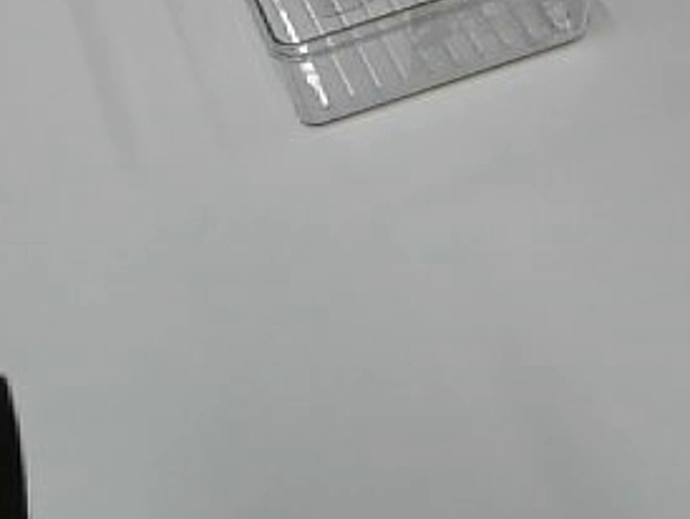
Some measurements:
Could you estimate how far point (268, 331) is from the camera? 16.7 inches.
Need depth of point (162, 240) from the camera. 17.7 inches.
From this vantage point, how far off is point (41, 369)? 16.7 inches.
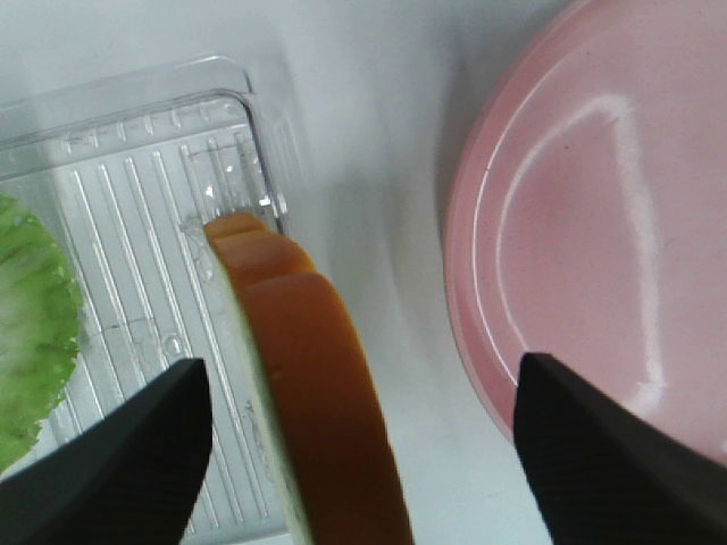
Could you estimate how far point (158, 168) is from the camera? 8.7 inches.
Need depth of point (358, 411) from the camera. 3.9 inches.
From this vantage point, how far off is point (100, 85)? 8.5 inches.
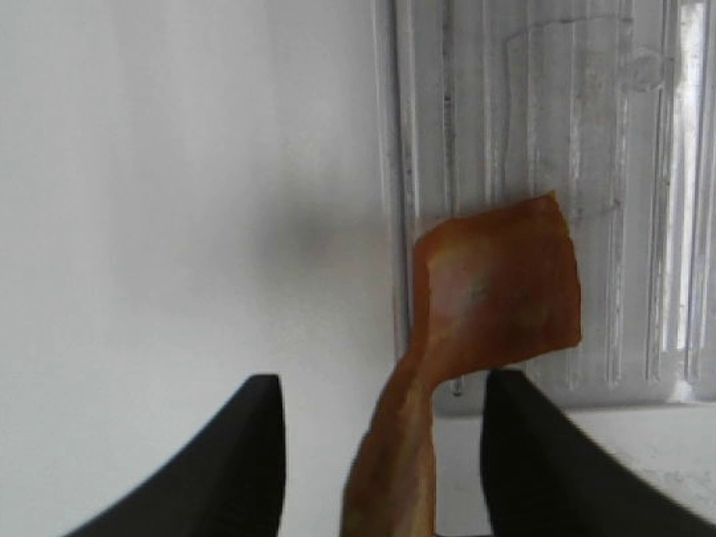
Could you estimate how far point (415, 405) is from the camera? 4.4 inches.
Need depth of point (66, 436) from the camera. 7.5 inches.
From this vantage point, how far off is point (70, 109)? 6.5 inches.
